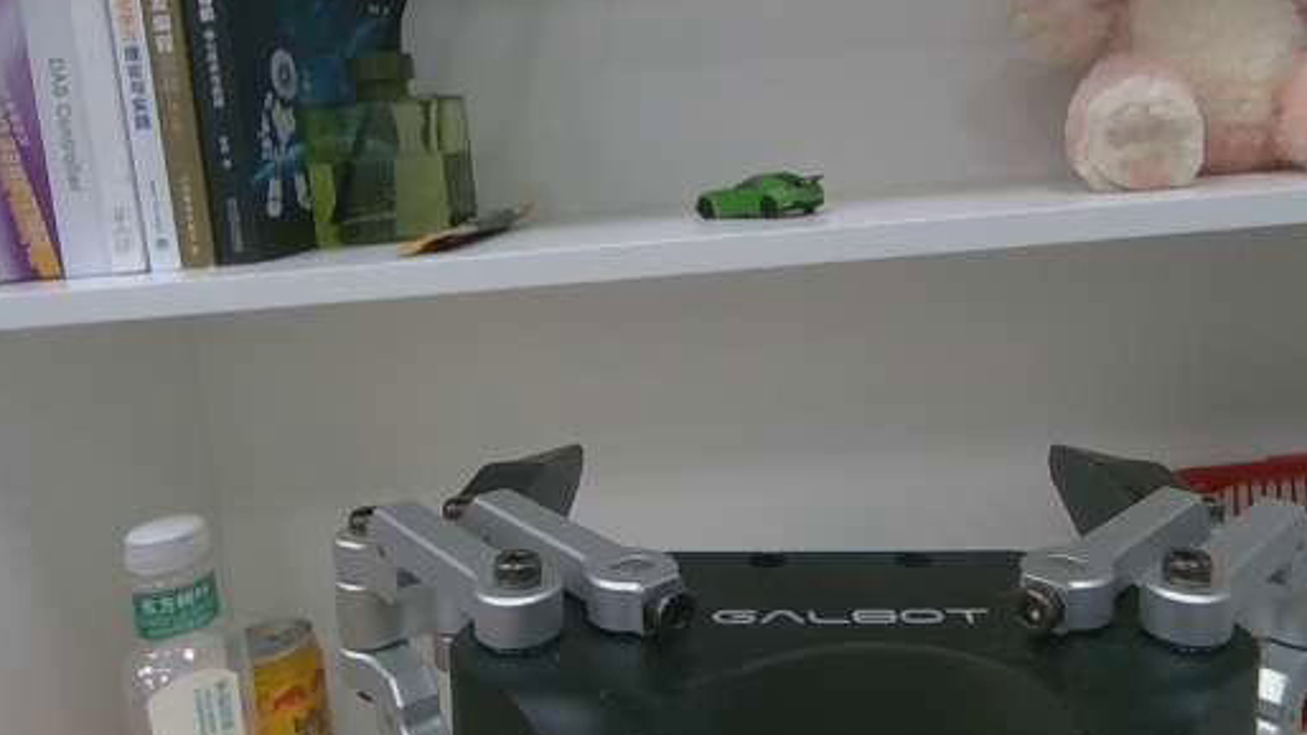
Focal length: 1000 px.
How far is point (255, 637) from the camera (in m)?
0.659
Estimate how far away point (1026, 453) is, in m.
0.761
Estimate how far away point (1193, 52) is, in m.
0.589
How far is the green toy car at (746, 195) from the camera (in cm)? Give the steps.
True size ~ 7.9 cm
Opposite edges: (697, 195), (825, 195)
Size in pixels = 825 - 697 = 128 px
Depth = focal length * true size / size in pixels = 1000 * 7.9 / 128 = 61.7 cm
